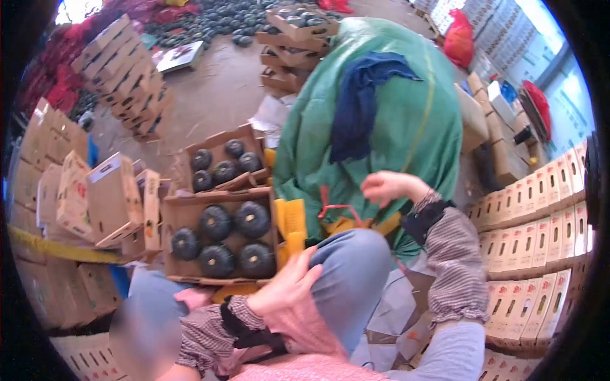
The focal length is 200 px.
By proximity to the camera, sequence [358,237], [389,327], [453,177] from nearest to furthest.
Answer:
[358,237], [453,177], [389,327]

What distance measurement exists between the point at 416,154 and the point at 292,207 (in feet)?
1.39

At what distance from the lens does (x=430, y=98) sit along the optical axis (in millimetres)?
451

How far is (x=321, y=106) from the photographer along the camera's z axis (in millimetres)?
572

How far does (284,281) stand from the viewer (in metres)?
0.28

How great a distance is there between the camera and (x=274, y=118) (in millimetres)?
893

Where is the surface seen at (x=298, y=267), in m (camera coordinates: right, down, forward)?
(-0.008, 0.146, 0.307)

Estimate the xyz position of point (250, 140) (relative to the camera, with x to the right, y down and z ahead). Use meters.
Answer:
(-0.207, -0.157, 0.738)

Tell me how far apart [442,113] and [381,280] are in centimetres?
49.4

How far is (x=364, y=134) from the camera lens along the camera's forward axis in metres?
0.58

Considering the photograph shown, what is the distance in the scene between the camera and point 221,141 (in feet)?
2.38

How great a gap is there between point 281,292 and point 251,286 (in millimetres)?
159

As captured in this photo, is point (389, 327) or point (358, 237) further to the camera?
point (389, 327)

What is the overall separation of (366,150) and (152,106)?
108.7 centimetres

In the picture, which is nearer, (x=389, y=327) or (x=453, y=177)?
(x=453, y=177)

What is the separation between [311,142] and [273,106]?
38.9cm

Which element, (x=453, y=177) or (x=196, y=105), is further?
(x=196, y=105)

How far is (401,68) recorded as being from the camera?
0.47 metres

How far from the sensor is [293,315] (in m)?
0.37

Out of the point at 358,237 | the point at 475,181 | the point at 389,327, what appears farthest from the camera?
the point at 475,181

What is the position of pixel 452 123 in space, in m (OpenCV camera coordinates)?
(0.459, -0.176, 0.453)

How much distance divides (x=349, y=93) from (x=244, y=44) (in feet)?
3.65

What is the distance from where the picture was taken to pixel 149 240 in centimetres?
50.0
